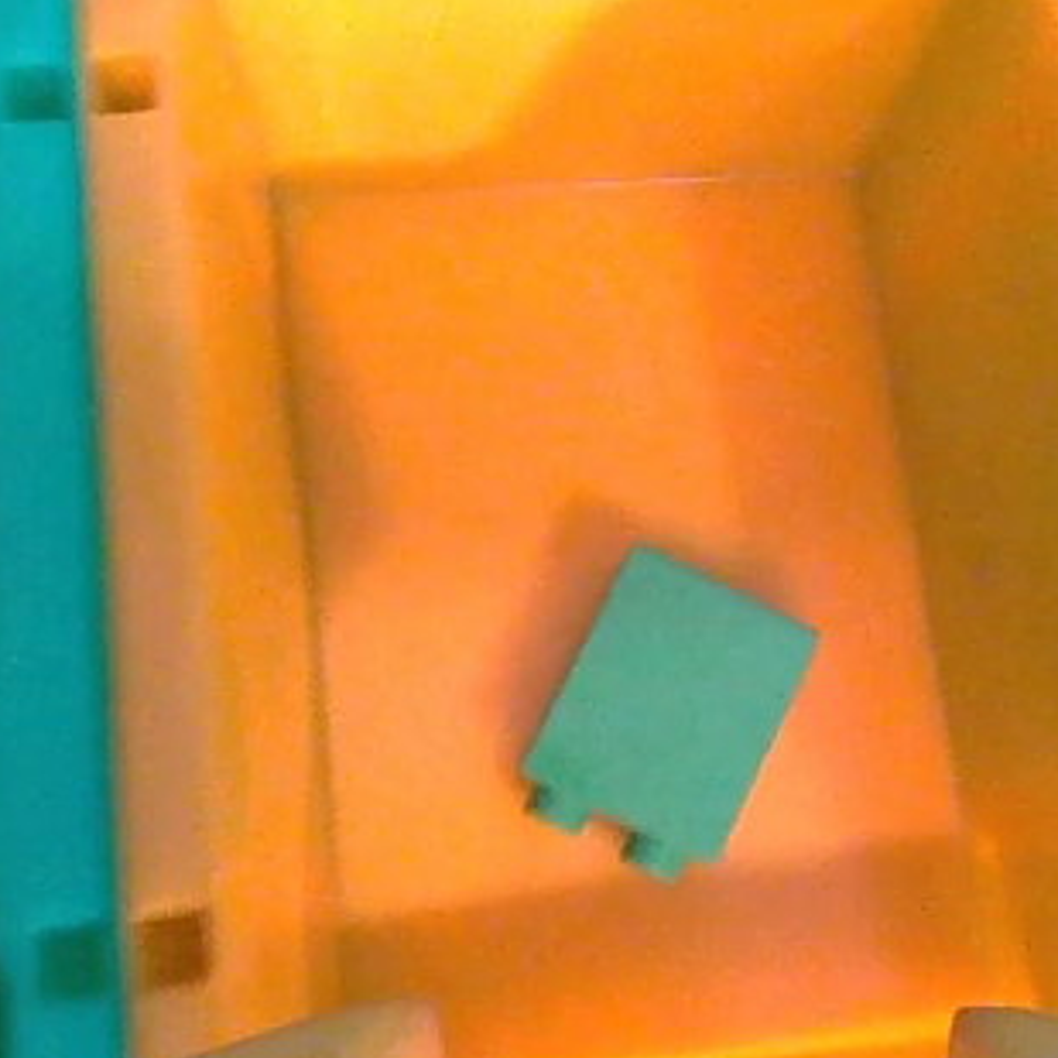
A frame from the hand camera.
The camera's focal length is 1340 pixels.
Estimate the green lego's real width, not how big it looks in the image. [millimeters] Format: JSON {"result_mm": 32}
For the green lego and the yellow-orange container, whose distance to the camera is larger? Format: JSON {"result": "green lego"}
